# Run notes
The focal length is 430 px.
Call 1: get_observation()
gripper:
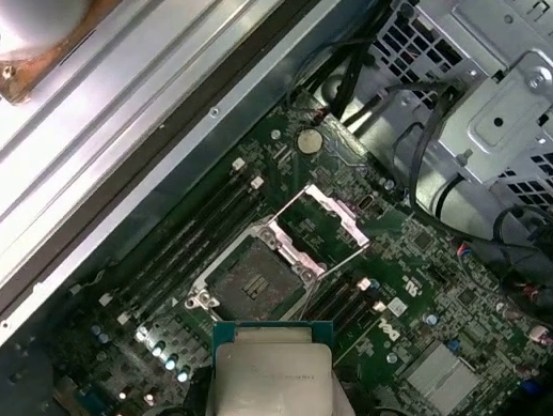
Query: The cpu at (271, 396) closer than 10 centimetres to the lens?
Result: No
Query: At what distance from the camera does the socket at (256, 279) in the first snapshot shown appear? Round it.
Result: Approx. 34 centimetres
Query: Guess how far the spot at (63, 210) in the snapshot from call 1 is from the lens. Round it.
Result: Approx. 35 centimetres
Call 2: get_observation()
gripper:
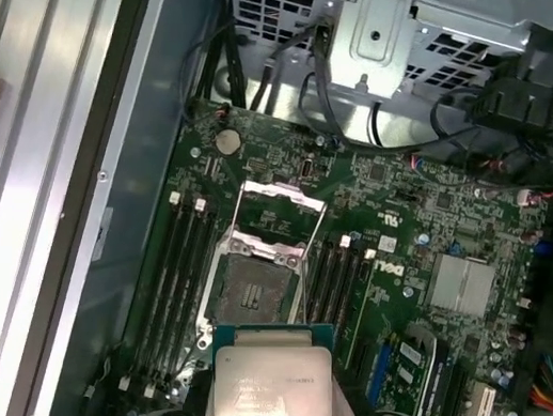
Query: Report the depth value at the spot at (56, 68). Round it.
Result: Approx. 35 centimetres
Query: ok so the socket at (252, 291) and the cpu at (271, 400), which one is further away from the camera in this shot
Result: The socket
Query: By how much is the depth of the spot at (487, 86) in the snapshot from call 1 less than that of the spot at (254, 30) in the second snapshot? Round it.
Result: 7 centimetres
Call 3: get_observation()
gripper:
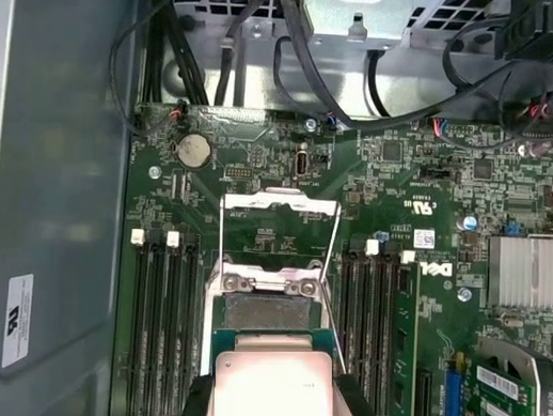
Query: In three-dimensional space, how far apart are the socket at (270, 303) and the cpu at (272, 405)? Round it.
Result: Approx. 11 centimetres
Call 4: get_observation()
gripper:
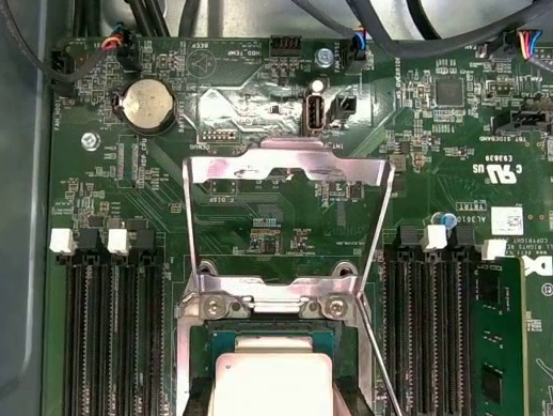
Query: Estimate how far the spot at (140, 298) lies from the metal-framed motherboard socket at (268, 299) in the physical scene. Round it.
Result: Approx. 5 centimetres
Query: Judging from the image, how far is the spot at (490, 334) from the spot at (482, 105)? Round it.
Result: Approx. 9 centimetres
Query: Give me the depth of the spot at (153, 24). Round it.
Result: Approx. 18 centimetres
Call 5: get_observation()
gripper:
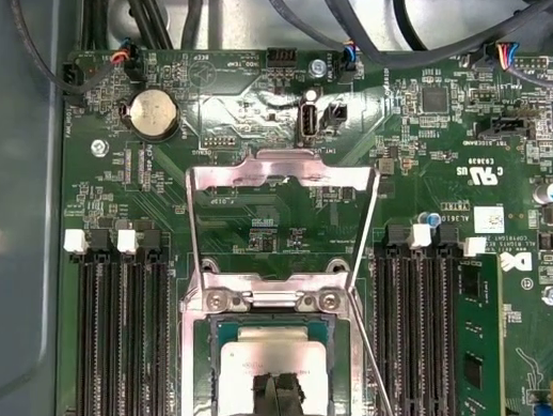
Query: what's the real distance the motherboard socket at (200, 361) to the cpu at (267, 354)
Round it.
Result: Approx. 3 centimetres
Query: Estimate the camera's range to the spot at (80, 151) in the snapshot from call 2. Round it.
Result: Approx. 19 centimetres
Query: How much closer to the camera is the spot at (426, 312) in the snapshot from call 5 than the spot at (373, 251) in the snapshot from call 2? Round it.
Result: 14 centimetres
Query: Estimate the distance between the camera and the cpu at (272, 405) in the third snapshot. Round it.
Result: Approx. 15 centimetres
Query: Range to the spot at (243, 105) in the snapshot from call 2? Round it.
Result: Approx. 36 centimetres
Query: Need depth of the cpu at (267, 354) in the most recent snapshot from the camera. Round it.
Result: Approx. 17 centimetres
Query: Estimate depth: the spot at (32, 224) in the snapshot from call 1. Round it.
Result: Approx. 35 centimetres
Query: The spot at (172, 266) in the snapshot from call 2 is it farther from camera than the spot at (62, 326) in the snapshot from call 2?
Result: Yes
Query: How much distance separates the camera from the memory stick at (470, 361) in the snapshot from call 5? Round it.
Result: Approx. 17 centimetres
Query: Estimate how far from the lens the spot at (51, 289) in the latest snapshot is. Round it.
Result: Approx. 17 centimetres
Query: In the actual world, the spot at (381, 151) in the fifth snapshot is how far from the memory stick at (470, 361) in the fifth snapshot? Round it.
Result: Approx. 9 centimetres
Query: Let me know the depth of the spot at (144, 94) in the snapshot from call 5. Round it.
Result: Approx. 18 centimetres
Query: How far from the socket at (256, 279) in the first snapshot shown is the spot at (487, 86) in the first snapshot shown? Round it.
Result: Approx. 21 centimetres
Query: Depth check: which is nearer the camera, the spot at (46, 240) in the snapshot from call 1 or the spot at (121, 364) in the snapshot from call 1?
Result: The spot at (46, 240) in the snapshot from call 1
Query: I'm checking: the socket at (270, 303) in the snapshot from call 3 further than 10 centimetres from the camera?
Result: Yes
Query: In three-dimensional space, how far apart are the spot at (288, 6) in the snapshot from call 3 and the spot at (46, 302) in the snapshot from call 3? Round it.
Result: Approx. 17 centimetres
